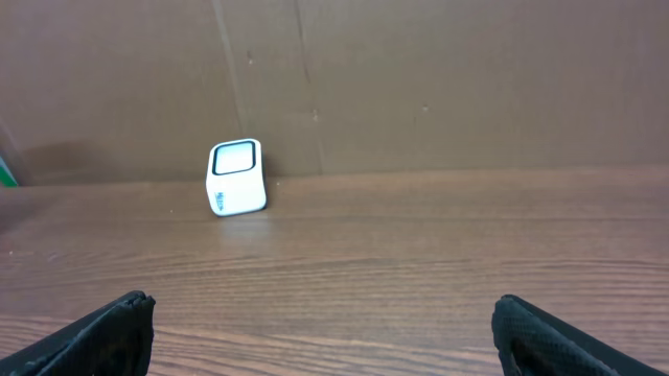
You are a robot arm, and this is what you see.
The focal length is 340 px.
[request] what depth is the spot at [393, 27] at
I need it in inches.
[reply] ~20.7 in
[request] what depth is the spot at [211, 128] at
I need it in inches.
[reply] ~26.4 in
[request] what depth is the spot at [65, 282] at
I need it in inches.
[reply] ~17.4 in
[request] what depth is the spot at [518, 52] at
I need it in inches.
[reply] ~19.9 in
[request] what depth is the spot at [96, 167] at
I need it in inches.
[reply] ~30.8 in
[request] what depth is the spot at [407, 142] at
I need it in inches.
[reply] ~23.7 in
